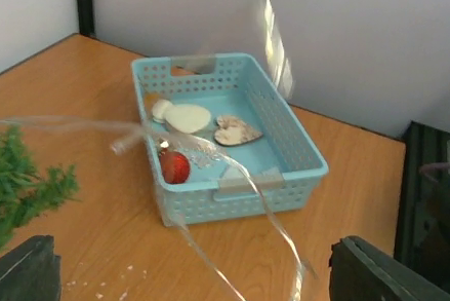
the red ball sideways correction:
Left by 2.7 centimetres.
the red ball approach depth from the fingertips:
38.3 centimetres.
